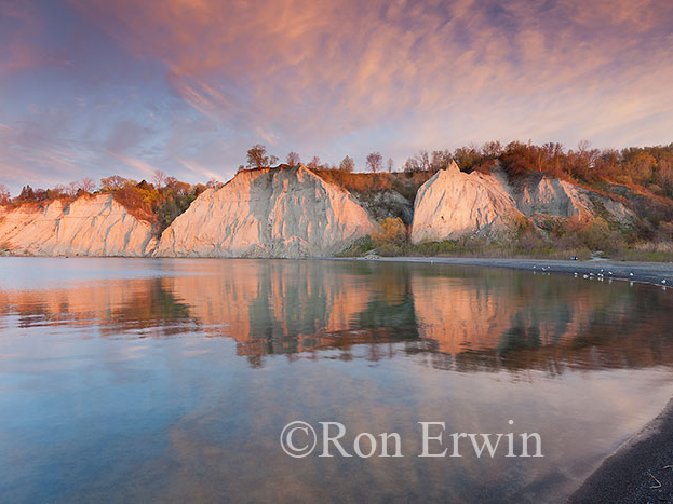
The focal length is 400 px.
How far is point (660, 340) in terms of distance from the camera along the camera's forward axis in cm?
846

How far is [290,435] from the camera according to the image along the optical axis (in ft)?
13.5

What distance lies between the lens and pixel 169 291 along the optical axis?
1762cm

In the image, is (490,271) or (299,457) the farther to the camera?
(490,271)

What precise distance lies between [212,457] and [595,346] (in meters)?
7.52

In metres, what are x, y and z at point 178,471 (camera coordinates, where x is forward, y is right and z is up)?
(3.39, -1.37, -1.90)

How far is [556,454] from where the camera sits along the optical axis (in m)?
3.69

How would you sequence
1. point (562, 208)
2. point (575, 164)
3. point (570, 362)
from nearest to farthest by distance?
point (570, 362), point (562, 208), point (575, 164)

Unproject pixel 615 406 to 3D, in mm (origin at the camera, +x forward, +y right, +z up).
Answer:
(4841, 3315, -1841)

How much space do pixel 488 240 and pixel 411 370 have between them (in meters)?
50.8

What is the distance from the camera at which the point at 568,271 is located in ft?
98.5

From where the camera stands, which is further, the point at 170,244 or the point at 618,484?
the point at 170,244

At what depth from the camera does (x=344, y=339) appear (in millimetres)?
8550

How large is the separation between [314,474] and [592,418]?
322 centimetres

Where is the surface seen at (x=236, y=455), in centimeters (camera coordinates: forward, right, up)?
(363, -93, -189)

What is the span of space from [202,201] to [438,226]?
4321 centimetres

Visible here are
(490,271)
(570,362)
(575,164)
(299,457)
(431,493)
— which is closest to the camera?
(431,493)

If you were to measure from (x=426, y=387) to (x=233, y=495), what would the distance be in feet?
10.4

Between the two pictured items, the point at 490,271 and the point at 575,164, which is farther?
the point at 575,164

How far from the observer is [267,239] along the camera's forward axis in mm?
68248

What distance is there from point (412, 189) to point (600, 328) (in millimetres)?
65698

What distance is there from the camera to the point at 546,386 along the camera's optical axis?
5.52 metres

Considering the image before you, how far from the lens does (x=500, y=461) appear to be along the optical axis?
11.8 ft
